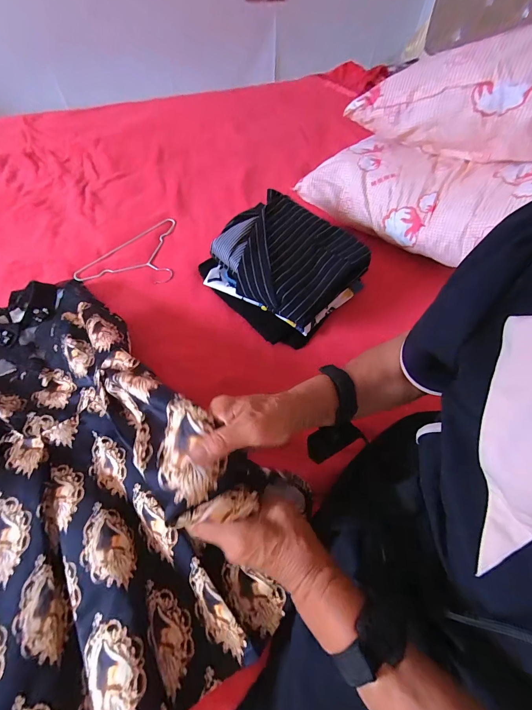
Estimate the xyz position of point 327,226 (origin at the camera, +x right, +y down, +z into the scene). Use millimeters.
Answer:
(122, -261, 616)

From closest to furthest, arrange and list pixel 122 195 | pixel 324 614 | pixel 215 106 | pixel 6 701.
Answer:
1. pixel 324 614
2. pixel 6 701
3. pixel 122 195
4. pixel 215 106

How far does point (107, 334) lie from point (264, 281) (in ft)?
0.94

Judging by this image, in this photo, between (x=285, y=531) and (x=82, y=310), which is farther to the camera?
(x=82, y=310)

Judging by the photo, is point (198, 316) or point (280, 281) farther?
point (198, 316)

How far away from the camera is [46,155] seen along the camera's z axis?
37.59 inches

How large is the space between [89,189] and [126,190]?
0.345 ft

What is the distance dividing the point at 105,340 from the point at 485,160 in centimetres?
78.6

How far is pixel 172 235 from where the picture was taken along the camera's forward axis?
2.495 feet

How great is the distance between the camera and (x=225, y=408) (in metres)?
0.30

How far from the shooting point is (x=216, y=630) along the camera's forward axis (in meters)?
0.38

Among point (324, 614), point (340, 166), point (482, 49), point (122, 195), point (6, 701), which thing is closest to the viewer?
point (324, 614)

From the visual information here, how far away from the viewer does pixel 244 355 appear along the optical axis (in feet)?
1.99

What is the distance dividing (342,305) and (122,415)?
0.46 meters

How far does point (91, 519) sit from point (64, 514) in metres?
0.04

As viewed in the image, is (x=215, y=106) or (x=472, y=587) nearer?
(x=472, y=587)

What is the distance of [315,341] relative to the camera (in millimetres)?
610

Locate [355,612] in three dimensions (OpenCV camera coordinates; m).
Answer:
(0.074, 0.214, 0.260)

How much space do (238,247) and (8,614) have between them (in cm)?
62.6

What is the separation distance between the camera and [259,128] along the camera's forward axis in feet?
3.67

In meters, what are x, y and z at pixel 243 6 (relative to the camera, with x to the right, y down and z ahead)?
(-0.089, -1.328, 1.133)

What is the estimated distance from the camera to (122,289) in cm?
67.1

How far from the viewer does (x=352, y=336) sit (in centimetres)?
62.1
